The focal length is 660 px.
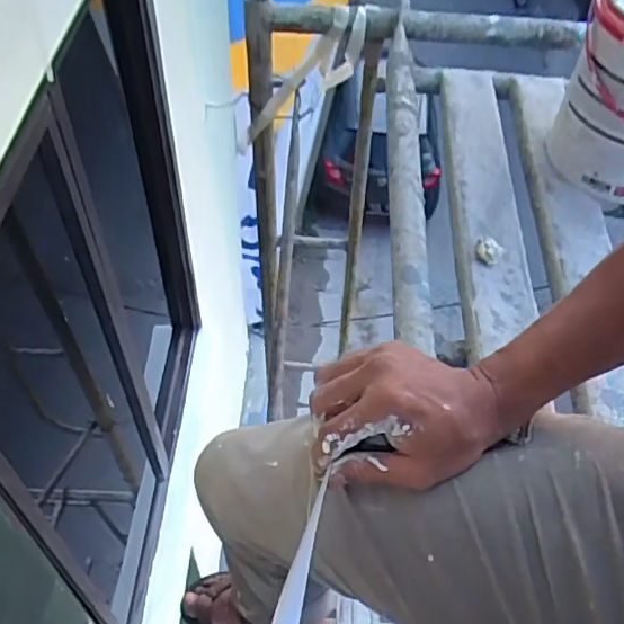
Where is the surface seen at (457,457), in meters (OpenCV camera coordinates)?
(0.097, 0.098, 0.435)

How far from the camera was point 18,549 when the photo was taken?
2.734 feet

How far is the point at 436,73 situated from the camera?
100.0 centimetres

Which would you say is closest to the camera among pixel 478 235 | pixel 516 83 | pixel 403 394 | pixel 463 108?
pixel 403 394

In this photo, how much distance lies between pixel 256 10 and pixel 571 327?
78.4 centimetres

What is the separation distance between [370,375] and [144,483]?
1432 millimetres

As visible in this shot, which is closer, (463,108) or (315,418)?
(315,418)

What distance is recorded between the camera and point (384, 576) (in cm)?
44.7

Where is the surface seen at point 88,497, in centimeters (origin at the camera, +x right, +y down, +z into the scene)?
(-90.1, 74.9, 261.6)

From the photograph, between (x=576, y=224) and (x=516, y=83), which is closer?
(x=576, y=224)

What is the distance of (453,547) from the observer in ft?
1.38

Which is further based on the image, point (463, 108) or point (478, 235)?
point (463, 108)

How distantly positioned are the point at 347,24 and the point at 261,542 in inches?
33.15

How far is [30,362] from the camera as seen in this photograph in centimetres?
189.8

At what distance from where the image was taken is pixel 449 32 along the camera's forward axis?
1114 mm

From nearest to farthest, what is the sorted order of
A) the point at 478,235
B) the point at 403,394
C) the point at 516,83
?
the point at 403,394 → the point at 478,235 → the point at 516,83

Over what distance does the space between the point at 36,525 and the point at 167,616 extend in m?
1.26

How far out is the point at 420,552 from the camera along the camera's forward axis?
0.43 m

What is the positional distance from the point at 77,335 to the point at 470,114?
4.331ft

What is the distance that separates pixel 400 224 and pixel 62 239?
1.04 meters

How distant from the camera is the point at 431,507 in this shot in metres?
0.43

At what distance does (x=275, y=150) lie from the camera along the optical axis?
1302 mm

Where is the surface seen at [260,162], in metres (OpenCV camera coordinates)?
(-0.100, -0.286, 1.340)
